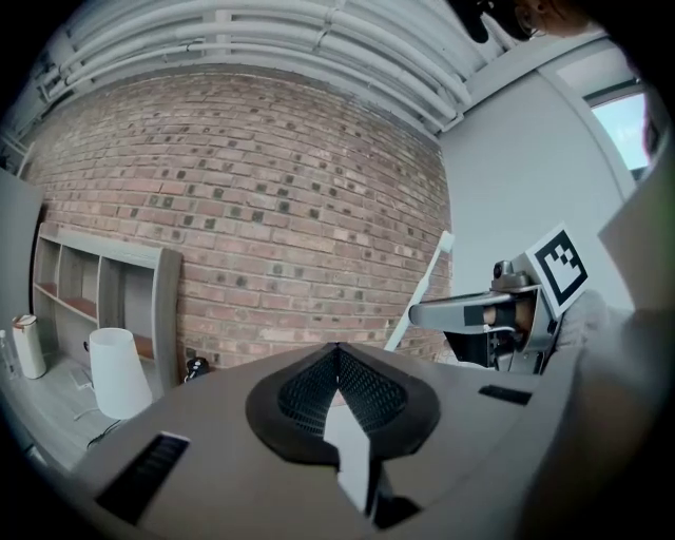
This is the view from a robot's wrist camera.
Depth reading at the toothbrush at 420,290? 6.7 inches.
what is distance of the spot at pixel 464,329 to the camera 4.6 inches.
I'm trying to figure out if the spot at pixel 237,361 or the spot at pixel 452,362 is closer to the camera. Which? The spot at pixel 237,361.
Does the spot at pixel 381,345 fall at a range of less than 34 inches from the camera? Yep.
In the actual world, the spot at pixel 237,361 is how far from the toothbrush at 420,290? 24.3 inches.
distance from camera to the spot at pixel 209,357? 17.0 inches.
